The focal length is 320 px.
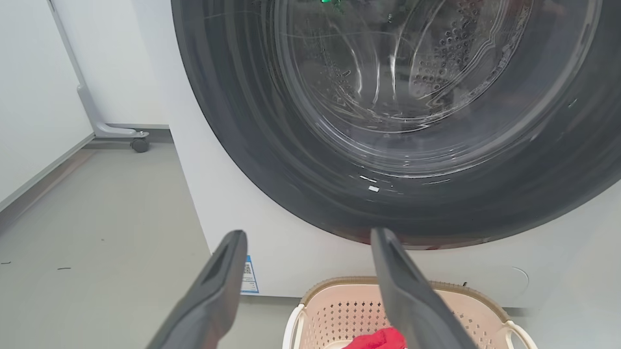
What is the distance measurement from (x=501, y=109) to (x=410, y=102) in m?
0.102

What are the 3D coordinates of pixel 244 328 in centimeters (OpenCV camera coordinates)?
(-11.7, 27.5, 55.8)

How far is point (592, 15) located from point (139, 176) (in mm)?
1036

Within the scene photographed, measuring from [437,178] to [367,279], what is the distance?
18.7cm

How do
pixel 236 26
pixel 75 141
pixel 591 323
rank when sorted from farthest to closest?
pixel 75 141
pixel 591 323
pixel 236 26

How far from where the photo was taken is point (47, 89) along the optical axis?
2.641 feet

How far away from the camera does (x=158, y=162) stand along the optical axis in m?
1.019

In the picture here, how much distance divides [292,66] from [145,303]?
1.761ft

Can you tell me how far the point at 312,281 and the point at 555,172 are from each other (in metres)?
0.387

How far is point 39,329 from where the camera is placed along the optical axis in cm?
56.2

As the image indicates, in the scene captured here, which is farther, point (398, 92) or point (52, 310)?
point (52, 310)

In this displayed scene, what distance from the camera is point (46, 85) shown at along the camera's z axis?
80.1 cm

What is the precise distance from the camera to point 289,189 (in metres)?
0.395

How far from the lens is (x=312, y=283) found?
563 millimetres

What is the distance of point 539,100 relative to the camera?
34.4 cm

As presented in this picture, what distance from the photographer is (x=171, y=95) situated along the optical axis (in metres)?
0.365

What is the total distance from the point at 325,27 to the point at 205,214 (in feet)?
1.020

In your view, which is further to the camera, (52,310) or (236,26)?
(52,310)

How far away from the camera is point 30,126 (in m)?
0.762

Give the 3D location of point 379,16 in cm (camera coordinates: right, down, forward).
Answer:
(7.5, -17.1, 35.0)

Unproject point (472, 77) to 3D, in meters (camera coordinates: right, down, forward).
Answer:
(0.188, -0.112, 0.374)

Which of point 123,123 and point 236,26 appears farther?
point 123,123

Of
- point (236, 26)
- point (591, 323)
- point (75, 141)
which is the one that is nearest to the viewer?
point (236, 26)
